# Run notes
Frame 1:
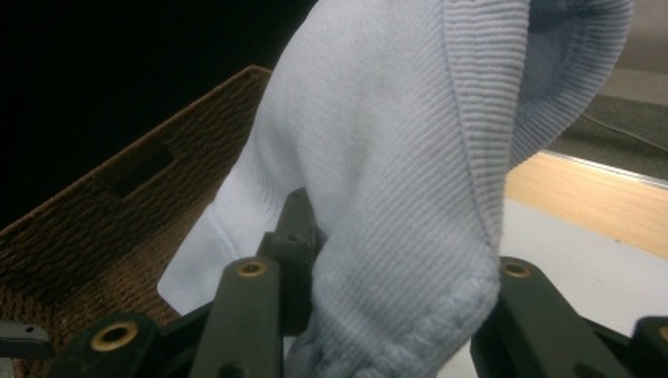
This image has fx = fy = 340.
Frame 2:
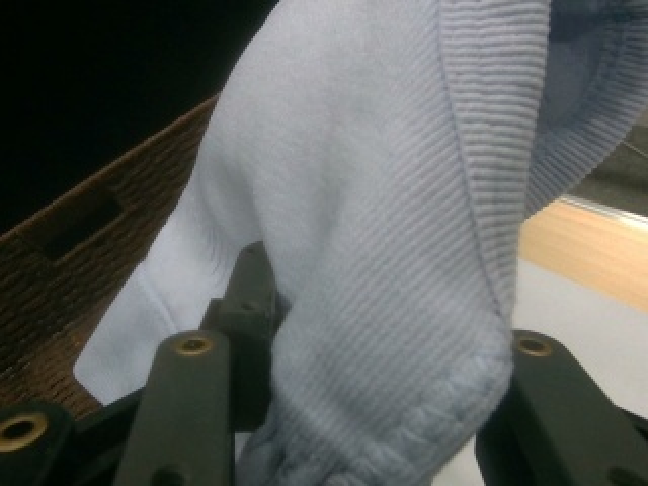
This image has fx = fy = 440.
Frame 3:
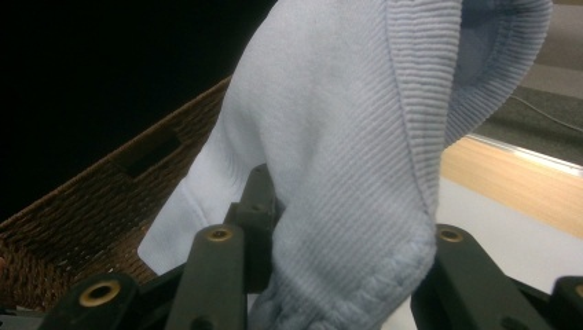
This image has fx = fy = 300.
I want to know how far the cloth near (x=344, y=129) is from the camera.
6.7 centimetres
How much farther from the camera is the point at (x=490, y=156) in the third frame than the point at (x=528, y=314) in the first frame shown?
34.0 centimetres
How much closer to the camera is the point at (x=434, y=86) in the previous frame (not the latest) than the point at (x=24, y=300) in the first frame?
30.4 centimetres
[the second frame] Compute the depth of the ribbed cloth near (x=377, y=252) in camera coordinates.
6.6 centimetres
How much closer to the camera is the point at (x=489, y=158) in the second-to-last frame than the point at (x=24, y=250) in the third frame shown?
27.7 centimetres
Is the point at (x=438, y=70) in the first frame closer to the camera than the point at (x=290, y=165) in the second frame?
yes
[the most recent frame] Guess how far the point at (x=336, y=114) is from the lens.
7.1 centimetres
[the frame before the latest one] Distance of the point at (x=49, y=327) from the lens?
40.8 centimetres
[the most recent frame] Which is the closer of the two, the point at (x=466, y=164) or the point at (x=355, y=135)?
the point at (x=355, y=135)
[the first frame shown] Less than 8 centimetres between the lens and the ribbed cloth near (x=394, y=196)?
yes
